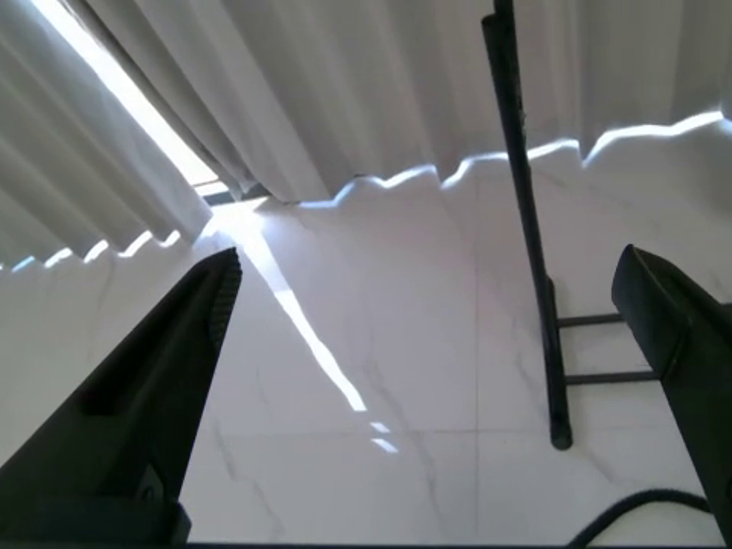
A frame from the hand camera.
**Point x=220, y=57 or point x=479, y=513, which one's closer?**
In the depth comparison of point x=479, y=513 and point x=220, y=57, the closer one is point x=479, y=513.

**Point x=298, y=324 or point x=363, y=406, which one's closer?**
In the depth comparison of point x=363, y=406 and point x=298, y=324, the closer one is point x=363, y=406.

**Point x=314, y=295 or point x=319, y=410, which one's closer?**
In the depth comparison of point x=319, y=410 and point x=314, y=295, the closer one is point x=319, y=410.

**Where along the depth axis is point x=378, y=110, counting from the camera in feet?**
The distance between the camera and point x=378, y=110 comes out to 4.7 ft.

